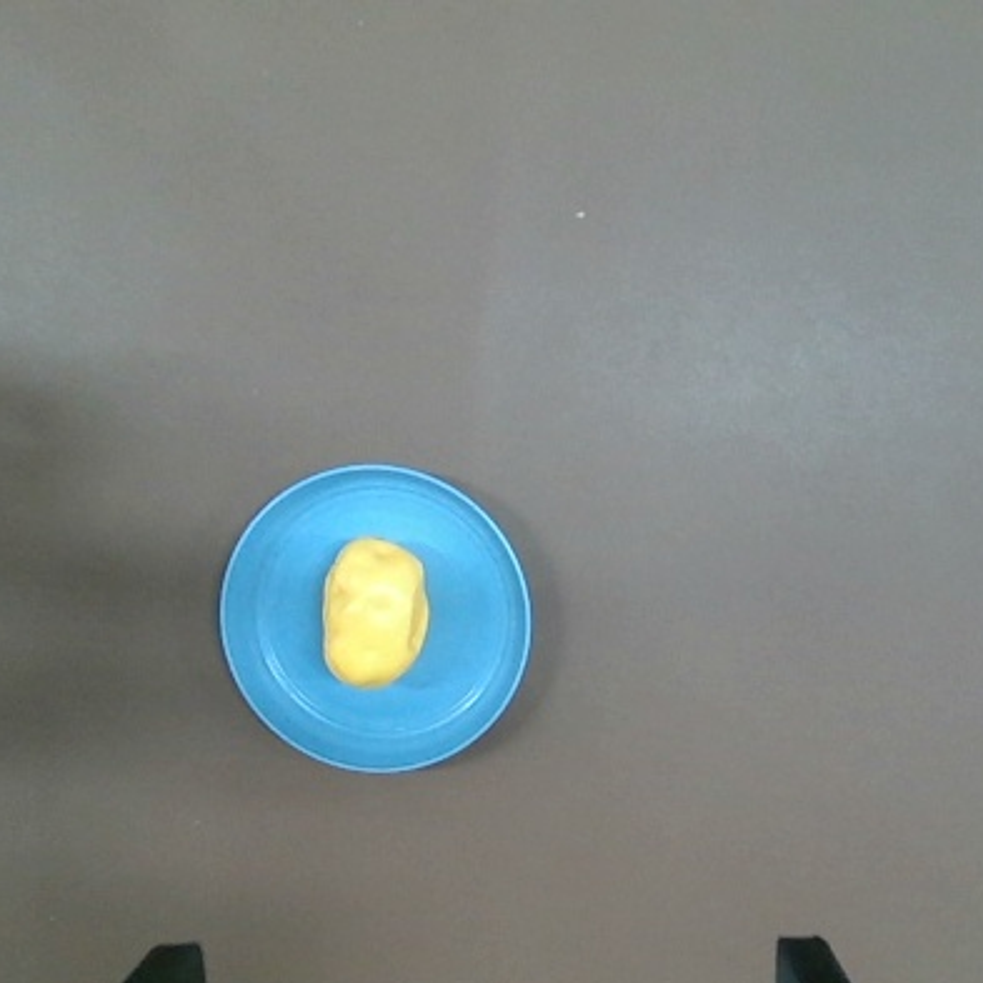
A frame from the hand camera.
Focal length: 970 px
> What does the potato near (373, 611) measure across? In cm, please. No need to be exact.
6 centimetres
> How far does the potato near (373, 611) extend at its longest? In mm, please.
92 millimetres
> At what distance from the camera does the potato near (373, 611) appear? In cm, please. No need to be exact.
59 centimetres
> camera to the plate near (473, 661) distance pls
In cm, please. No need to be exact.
64 centimetres
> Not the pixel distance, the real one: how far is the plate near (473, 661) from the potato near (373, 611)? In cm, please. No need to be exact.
8 centimetres
